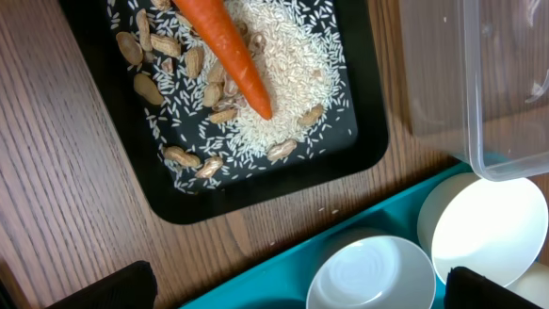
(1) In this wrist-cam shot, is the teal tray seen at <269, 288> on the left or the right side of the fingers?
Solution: left
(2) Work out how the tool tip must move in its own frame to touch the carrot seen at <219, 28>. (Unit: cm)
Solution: 5.4 cm to the left, 6.8 cm up, 15.2 cm forward
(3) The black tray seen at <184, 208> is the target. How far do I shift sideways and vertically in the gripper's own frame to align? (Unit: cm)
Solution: 9.3 cm to the left, 6.3 cm down
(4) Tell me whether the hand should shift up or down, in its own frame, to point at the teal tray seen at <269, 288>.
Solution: down
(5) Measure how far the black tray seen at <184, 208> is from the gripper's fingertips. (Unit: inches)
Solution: 6.9 in
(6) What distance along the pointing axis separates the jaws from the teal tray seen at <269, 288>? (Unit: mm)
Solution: 146 mm
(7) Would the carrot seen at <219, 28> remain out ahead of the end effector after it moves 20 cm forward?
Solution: no
